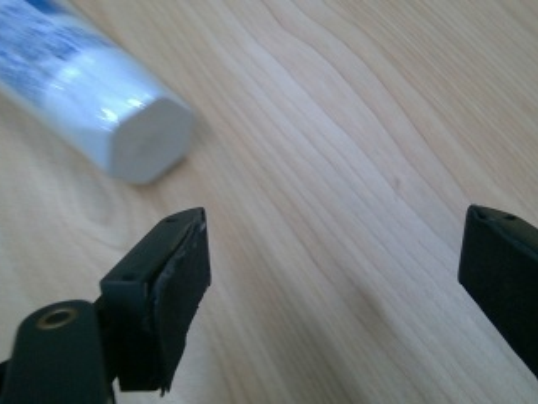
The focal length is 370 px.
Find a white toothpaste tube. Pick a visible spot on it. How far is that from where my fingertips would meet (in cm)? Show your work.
Where the fingertips would meet: at (332, 223), depth ≈ 11.2 cm
White toothpaste tube: at (26, 42), depth ≈ 12.5 cm
Ahead = object depth − fingertip depth = 12.5 − 11.2 = 1.3 cm
Right of the fingertips ≈ -10.4 cm
Down from the fingertips ≈ -6.1 cm
Total distance = √(ahead² + right² + down²) = √(1.3² + (-10.4)² + (-6.1)²) = 12.1 cm
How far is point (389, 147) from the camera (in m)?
0.16
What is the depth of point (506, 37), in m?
0.19
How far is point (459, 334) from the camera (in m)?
0.14
